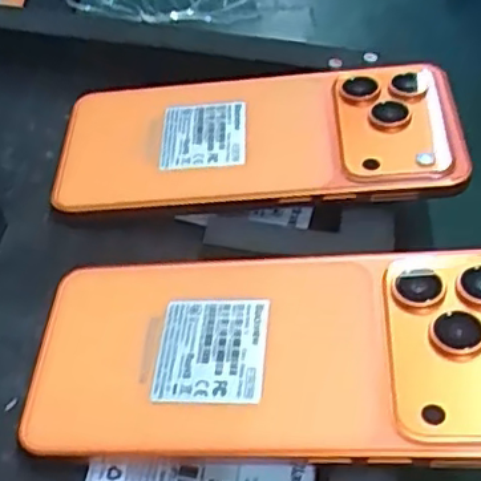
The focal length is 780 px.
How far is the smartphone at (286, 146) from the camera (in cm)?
31.9
